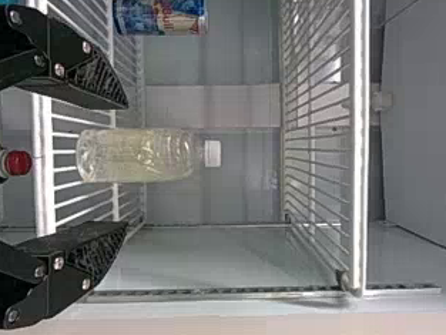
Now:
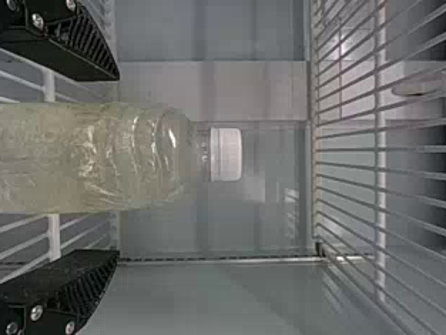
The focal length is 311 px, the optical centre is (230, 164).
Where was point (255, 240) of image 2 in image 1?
[244, 211]
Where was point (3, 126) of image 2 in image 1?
[110, 142]
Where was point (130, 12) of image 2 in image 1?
[153, 49]
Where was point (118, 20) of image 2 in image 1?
[145, 56]
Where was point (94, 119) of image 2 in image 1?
[150, 137]
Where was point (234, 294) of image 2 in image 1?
[225, 243]
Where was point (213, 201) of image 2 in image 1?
[213, 185]
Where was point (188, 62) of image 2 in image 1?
[195, 85]
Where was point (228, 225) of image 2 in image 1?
[224, 202]
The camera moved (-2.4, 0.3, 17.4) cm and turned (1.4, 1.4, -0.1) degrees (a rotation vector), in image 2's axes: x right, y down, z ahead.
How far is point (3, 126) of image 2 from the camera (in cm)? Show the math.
Match in image 1: (110, 142)
Lens distortion: small
Without the rotation = (110, 142) rotated by (-1.4, -1.4, 0.1) degrees = (101, 149)
Shift in x = 101 - 3 = 98 px
Pixels from centre = 101 - 230 = -129 px
Depth = (focal length · move right - pixels from centre · move ahead) / shift = (311 · (-2.4) - (-129) · 17.4) / 98 = (-746.4 - (-2244.6)) / 98 = 1498.2 / 98 = 15.3 cm
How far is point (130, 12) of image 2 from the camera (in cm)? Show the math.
Match in image 1: (153, 49)
Lens distortion: small
Without the rotation = (153, 49) rotated by (-1.4, -1.4, 0.1) degrees = (146, 57)
Shift in y = 57 - 12 = 45 px
Pixels from centre = 57 - 164 = -107 px
Depth = (focal length · move down - pixels from centre · move ahead) / shift = (311 · 0.3 - (-107) · 17.4) / 45 = (93.3 - (-1861.8)) / 45 = 1955.1 / 45 = 43.4 cm
